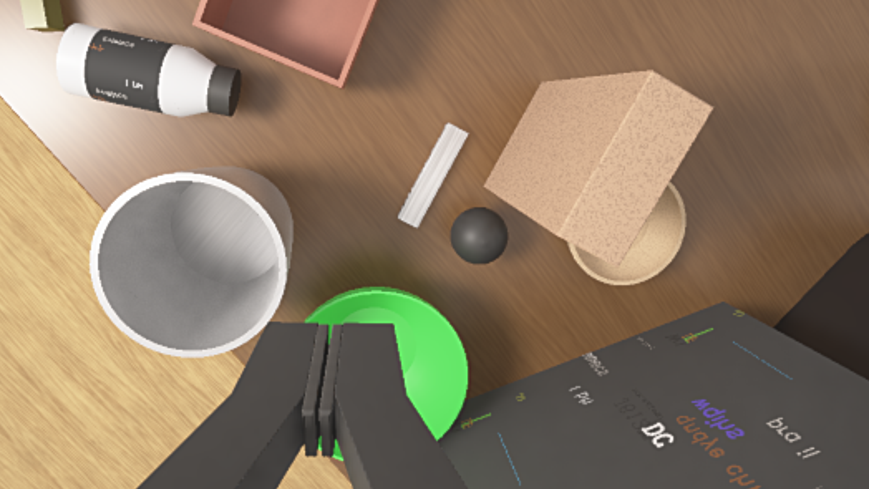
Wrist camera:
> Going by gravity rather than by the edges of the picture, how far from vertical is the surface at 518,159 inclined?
Approx. 0 degrees
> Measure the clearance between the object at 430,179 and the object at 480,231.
Approx. 20 millimetres
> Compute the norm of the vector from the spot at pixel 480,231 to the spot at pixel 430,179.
Approx. 52 millimetres
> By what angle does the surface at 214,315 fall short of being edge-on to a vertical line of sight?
Approx. 4 degrees
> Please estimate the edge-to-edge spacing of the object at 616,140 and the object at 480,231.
Approx. 11 millimetres
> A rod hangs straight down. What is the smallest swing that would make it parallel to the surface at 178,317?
Approx. 4 degrees
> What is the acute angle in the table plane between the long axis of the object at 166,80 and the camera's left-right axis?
Approx. 13 degrees
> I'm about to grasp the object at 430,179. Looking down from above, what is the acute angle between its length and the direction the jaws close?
Approx. 63 degrees
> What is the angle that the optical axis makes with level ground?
Approx. 74 degrees
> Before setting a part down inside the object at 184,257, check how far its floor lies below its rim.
Approx. 94 millimetres
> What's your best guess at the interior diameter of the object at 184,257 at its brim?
Approx. 92 millimetres
